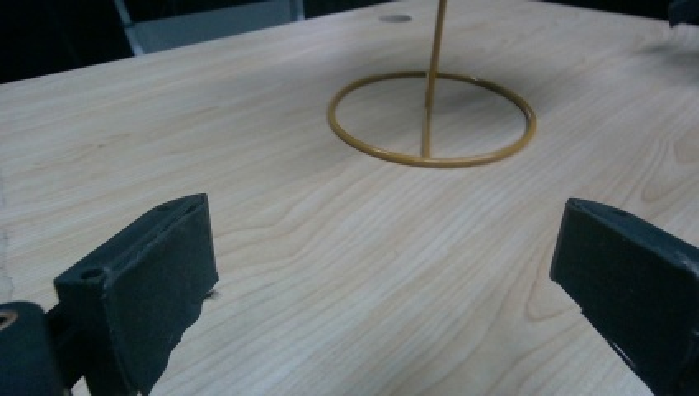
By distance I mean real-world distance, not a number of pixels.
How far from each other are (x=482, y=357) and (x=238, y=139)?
213 mm

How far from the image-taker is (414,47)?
0.422 m

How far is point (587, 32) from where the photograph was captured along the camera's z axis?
17.77 inches

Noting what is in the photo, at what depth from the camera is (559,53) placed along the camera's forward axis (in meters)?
0.393

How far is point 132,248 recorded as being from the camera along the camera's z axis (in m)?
0.063

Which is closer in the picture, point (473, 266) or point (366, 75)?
point (473, 266)

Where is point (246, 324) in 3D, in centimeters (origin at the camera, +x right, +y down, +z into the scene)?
(-4.3, 5.2, 14.7)

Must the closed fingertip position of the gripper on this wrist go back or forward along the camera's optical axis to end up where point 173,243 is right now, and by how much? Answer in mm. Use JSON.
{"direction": "back", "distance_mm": 41}

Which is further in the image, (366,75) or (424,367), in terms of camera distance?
(366,75)

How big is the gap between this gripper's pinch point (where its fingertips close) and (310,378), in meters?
0.064

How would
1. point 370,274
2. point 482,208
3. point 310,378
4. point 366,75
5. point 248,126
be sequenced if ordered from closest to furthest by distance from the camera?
point 310,378 < point 370,274 < point 482,208 < point 248,126 < point 366,75

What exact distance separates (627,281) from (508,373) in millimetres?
74

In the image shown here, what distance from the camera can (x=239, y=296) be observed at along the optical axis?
15.8 cm

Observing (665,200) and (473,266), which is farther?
(665,200)

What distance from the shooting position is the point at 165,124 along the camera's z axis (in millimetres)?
286

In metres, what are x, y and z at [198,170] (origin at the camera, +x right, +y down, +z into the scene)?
(-0.099, -0.018, 0.235)

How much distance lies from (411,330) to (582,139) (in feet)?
0.660

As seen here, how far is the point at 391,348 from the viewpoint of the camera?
13.7cm

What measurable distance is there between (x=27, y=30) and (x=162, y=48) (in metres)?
0.433

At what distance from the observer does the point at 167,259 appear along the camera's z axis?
0.070 meters

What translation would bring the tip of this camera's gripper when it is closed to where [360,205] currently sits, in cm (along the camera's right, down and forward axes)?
(-0.4, -0.4, 8.9)

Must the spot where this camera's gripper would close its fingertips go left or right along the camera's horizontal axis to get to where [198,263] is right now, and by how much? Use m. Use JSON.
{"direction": "left", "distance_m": 0.044}

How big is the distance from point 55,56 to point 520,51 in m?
1.585

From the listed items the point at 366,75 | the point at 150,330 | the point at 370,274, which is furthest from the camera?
the point at 366,75

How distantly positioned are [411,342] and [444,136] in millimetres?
162

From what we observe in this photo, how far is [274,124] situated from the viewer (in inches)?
11.00

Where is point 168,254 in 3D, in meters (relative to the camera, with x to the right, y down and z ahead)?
(-0.036, 0.011, 0.070)
